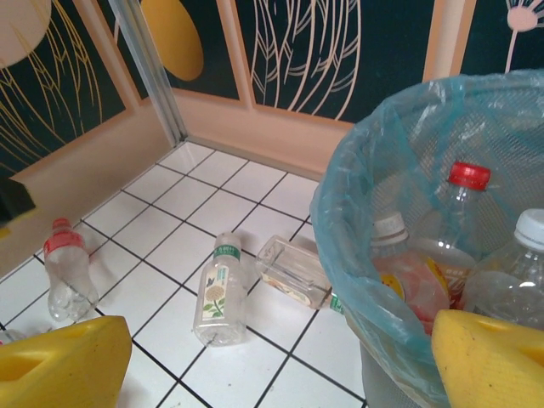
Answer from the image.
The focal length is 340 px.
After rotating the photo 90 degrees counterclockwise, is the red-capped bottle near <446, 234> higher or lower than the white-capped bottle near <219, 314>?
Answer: higher
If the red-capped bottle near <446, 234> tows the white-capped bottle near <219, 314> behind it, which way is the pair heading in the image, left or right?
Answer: right
